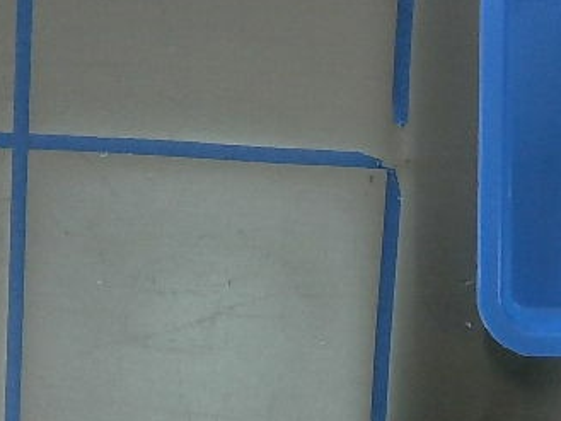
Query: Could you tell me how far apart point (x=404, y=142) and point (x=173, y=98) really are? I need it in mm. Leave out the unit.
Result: 151
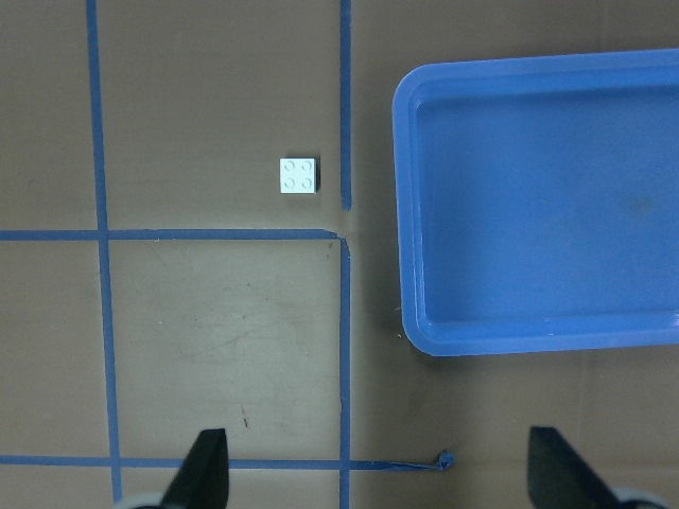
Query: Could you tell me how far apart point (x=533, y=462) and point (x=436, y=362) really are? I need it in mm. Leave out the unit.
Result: 358
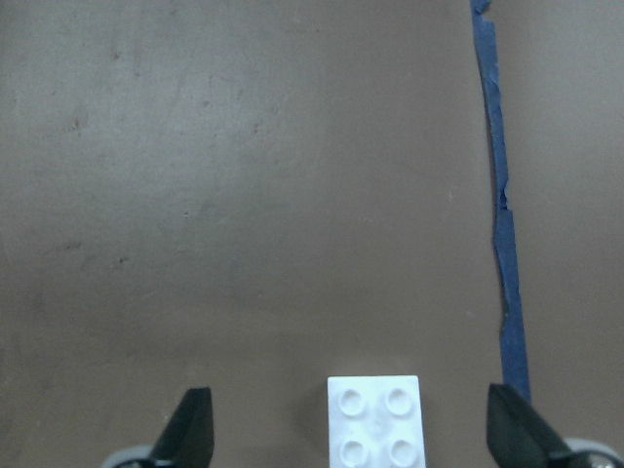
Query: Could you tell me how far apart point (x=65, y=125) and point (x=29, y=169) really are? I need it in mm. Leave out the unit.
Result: 25
